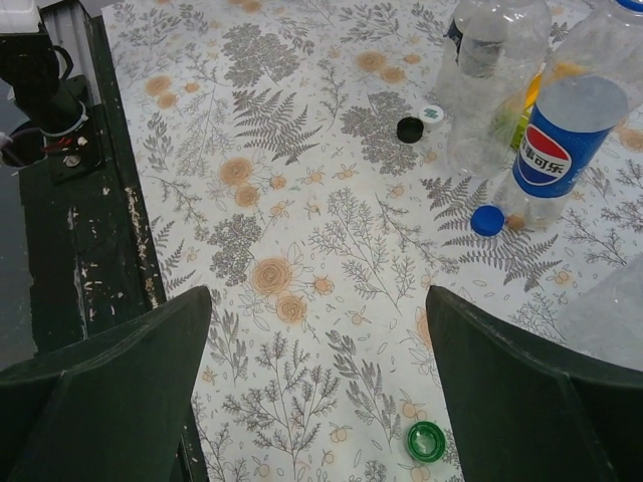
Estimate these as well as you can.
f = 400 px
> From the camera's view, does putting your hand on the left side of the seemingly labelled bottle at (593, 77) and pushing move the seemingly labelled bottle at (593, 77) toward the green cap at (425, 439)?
no
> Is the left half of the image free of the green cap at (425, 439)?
yes
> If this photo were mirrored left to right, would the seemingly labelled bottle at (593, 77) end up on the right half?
no
